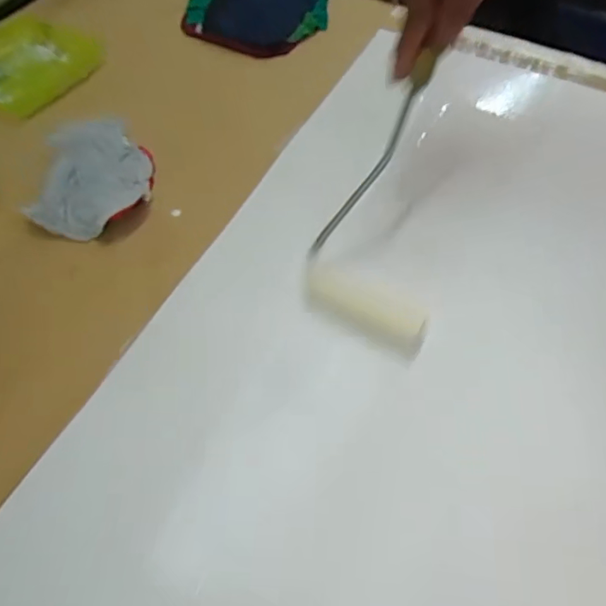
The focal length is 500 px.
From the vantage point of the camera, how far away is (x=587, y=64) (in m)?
0.574

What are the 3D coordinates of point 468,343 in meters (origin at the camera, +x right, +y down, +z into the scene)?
(0.163, 0.040, 0.493)

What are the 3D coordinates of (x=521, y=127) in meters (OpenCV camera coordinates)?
(0.237, -0.190, 0.540)

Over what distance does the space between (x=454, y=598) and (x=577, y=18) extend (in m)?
0.702

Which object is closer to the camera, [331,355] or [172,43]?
[331,355]

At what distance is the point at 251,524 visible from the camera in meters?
0.404

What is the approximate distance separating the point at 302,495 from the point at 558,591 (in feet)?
0.695

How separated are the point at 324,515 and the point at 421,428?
124mm

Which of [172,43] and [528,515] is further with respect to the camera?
[172,43]

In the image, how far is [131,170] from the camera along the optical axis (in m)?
0.478

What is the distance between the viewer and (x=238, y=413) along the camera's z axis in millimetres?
437

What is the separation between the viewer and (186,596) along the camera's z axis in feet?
1.155

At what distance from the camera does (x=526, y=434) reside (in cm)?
46.5

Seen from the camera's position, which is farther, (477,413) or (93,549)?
(477,413)

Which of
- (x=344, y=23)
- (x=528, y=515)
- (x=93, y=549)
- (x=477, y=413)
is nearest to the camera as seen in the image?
(x=93, y=549)

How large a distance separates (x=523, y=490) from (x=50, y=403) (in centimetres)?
41.2

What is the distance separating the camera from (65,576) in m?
0.329

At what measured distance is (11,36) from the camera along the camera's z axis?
0.600 meters

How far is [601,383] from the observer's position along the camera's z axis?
45.9 cm

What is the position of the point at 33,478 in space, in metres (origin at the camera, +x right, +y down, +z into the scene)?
(-0.186, 0.121, 0.345)

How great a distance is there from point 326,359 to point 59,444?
0.775ft

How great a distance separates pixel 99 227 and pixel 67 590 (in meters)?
0.279

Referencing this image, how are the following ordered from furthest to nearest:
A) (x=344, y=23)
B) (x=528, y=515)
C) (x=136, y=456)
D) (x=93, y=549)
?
(x=344, y=23) > (x=528, y=515) > (x=136, y=456) > (x=93, y=549)
